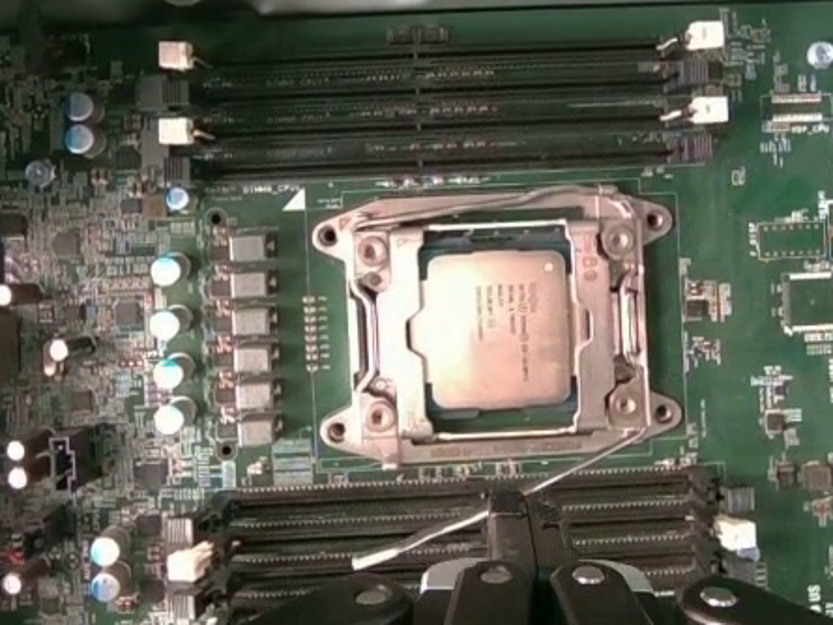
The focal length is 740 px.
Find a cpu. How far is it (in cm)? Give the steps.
Location: (500, 341)
Opposite edges: (408, 336), (569, 324)
Apparent span = sqrt((569 - 408)**2 + (336 - 324)**2) = 161 px
Physical span ~ 4.5 cm
Distance = focal length * physical span / apparent span = 740 * 4.5 / 161 = 20.7 cm
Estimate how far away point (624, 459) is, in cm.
21.5
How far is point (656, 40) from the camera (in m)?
0.213
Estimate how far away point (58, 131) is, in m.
0.213
